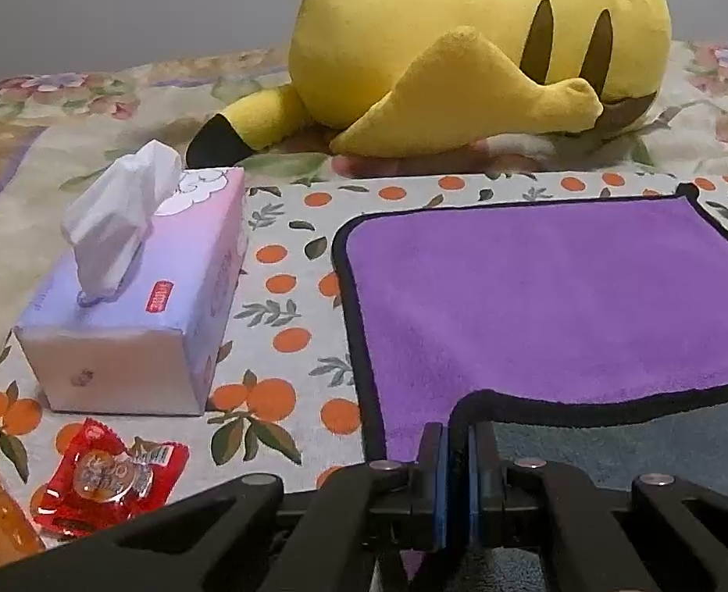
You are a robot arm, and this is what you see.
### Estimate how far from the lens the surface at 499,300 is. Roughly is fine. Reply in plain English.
Around 13 in.

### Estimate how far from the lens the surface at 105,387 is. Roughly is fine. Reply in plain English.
Around 10 in.

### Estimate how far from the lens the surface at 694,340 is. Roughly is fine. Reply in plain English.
Around 12 in.

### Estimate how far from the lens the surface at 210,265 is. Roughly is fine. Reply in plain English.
Around 11 in.

